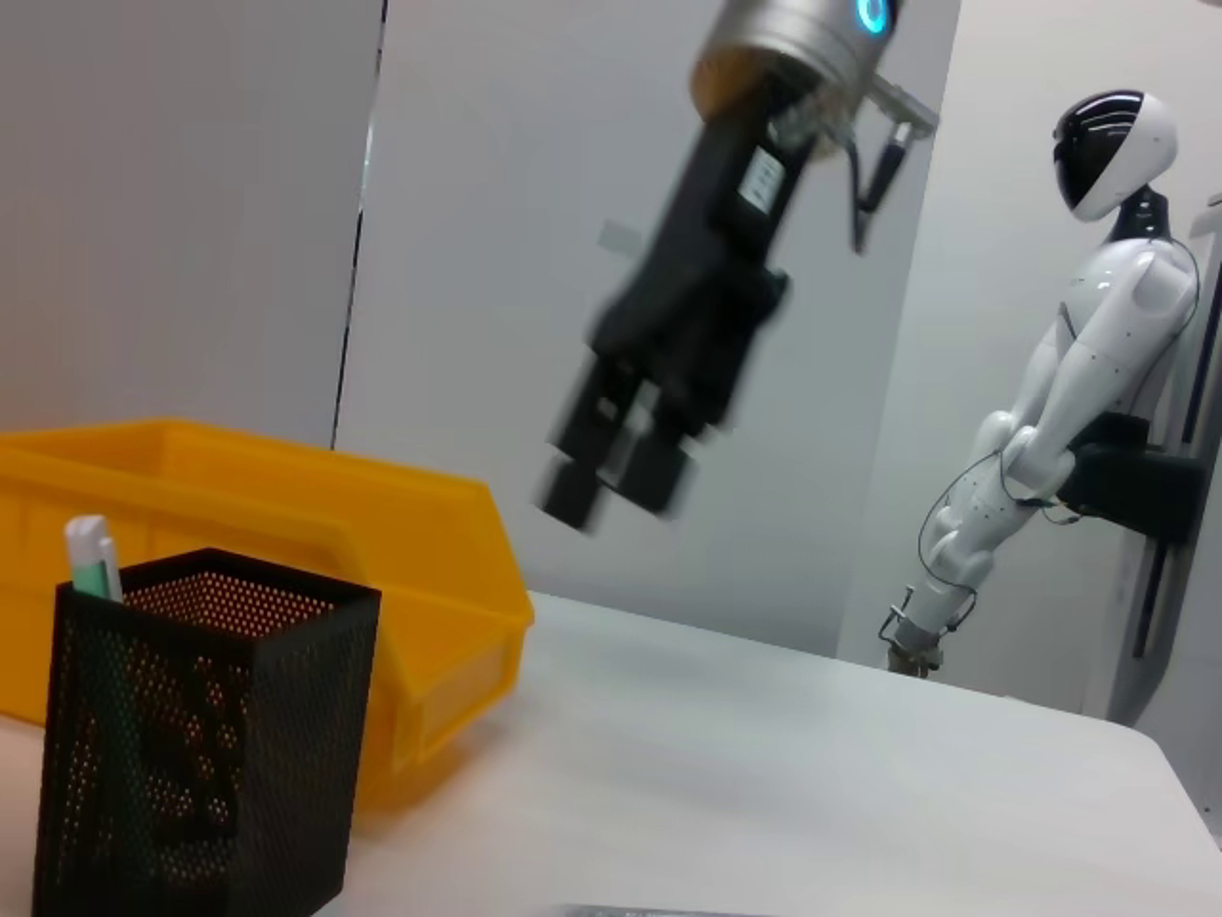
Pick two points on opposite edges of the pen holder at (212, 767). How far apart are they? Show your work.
True span: about 9.7 cm
Edge pixels: (46, 726), (360, 750)
Apparent span = sqrt((360 - 46)^2 + (750 - 726)^2) = 315 px
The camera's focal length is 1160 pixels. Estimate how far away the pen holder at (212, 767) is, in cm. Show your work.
Depth = focal length * true span / apparent span = 1160 * 9.7 / 315 = 35.7 cm
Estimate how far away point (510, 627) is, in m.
0.545
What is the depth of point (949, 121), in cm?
232.6
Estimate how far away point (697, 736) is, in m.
0.608
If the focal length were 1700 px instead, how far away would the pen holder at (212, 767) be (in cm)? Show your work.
Depth = focal length * true span / apparent span = 1700 * 9.7 / 315 = 52.3 cm
